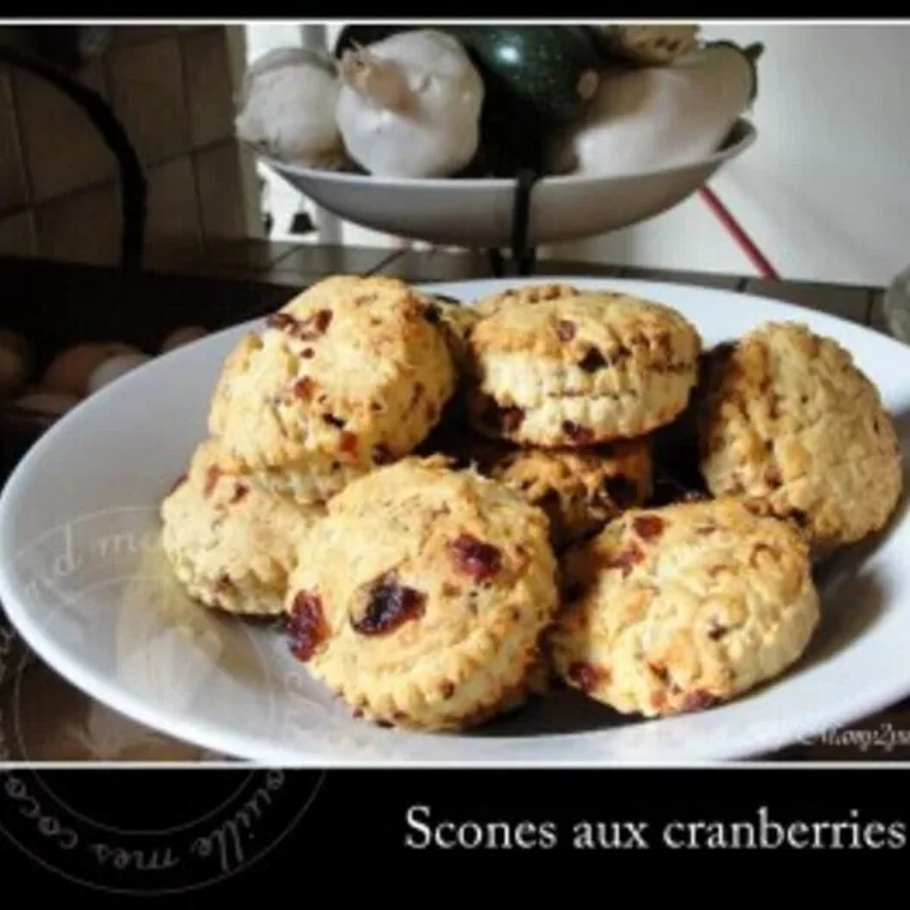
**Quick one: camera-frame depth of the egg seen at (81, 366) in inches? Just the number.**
36.0

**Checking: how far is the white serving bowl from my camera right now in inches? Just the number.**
34.4

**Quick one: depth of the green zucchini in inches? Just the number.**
34.4

